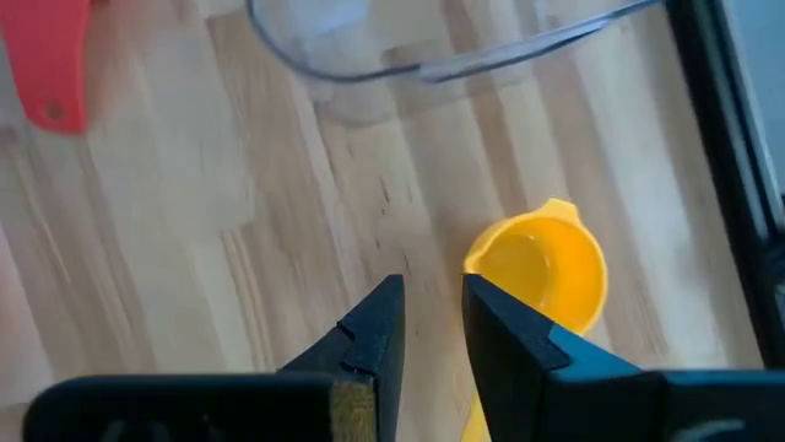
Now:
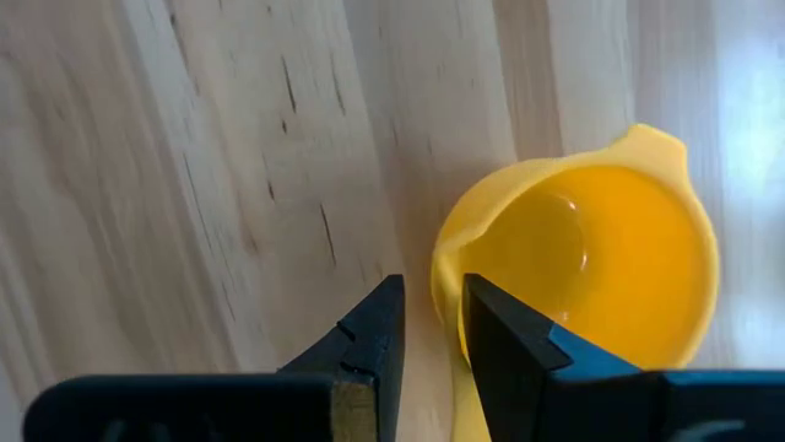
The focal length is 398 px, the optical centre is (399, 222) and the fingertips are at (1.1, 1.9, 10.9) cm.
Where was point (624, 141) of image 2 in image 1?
[547, 205]
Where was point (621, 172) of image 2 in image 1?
[550, 223]
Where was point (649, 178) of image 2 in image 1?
[565, 224]
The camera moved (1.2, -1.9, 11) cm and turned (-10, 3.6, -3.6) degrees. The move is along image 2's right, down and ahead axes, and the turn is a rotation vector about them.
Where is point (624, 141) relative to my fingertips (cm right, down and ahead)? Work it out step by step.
Same point in image 1: (547, 205)
Lens distortion: small
Corrected for the turn = (547, 205) rotated by (10, -3.6, 3.6) degrees = (525, 144)
Disparity in x = 525 - 624 = -99 px
Pixels from centre = 525 - 399 = 126 px
Depth = (focal length * move right - pixels from centre * move ahead) / disparity = (398 * 1.2 - 126 * 11) / (-99) = (477.6 - 1386) / (-99) = -908.4 / (-99) = 9.2 cm
Right of the camera = (x - centre x) * depth / focal length = (624 - 399) * 9.2 / 398 = 5.2 cm
Down from the camera = (y - centre y) * depth / focal length = (141 - 222) * 9.2 / 398 = -1.9 cm
From the fingertips = (right, down, depth) - fingertips = (5.2, -1.9, 9.2) - (1.1, 1.9, 10.9) = (4.1, -3.8, -1.7) cm
Between the fingers? no
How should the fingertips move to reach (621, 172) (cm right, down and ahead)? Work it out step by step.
Same point in image 1: (550, 223)
Lens distortion: small
Corrected for the turn = (550, 223) rotated by (10, -3.6, 3.6) degrees = (526, 162)
Disparity in x = 526 - 621 = -95 px
Pixels from centre = 526 - 399 = 127 px
Depth = (focal length * move right - pixels from centre * move ahead) / disparity = (398 * 1.2 - 127 * 11) / (-95) = (477.6 - 1397) / (-95) = -919.4 / (-95) = 9.7 cm
Right of the camera = (x - centre x) * depth / focal length = (621 - 399) * 9.7 / 398 = 5.4 cm
Down from the camera = (y - centre y) * depth / focal length = (172 - 222) * 9.7 / 398 = -1.2 cm
From the fingertips = (right, down, depth) - fingertips = (5.4, -1.2, 9.7) - (1.1, 1.9, 10.9) = (4.3, -3.1, -1.2) cm
Between the fingers? no
